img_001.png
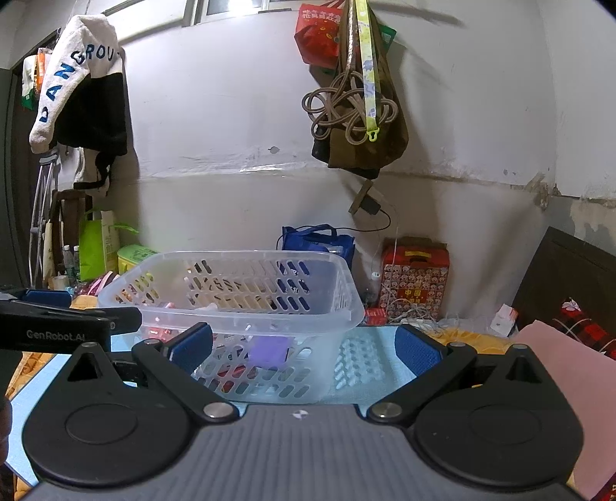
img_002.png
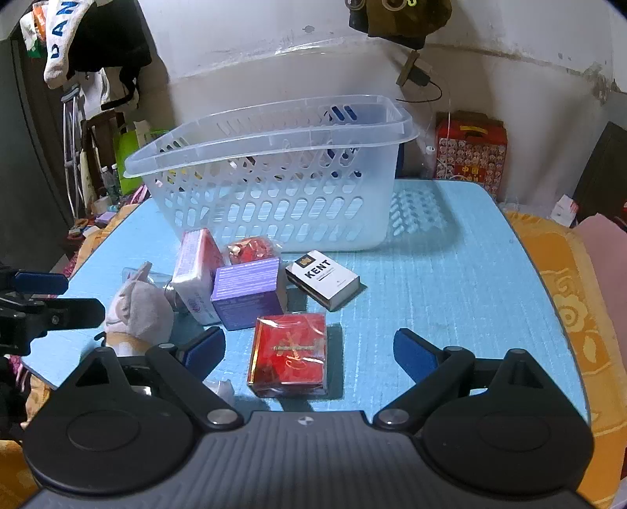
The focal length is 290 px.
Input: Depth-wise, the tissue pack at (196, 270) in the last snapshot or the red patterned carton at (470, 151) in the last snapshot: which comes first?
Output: tissue pack
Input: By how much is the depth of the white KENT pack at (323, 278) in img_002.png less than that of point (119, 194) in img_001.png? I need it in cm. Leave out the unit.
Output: 85.0
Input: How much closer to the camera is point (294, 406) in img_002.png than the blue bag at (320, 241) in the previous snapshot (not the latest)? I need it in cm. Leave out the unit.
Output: 81.8
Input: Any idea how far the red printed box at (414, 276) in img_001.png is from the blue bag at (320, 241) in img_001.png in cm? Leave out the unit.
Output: 37.5
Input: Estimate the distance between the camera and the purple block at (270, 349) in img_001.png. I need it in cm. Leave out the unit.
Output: 25.8
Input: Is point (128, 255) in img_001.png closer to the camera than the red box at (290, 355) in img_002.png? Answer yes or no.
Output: No.
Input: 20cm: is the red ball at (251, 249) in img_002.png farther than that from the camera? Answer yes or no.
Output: Yes.
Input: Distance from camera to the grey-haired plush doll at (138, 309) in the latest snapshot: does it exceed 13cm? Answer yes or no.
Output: Yes.
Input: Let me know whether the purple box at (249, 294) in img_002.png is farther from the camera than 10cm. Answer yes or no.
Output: Yes.
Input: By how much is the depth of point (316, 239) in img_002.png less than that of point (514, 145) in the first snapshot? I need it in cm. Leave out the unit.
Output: 55.9
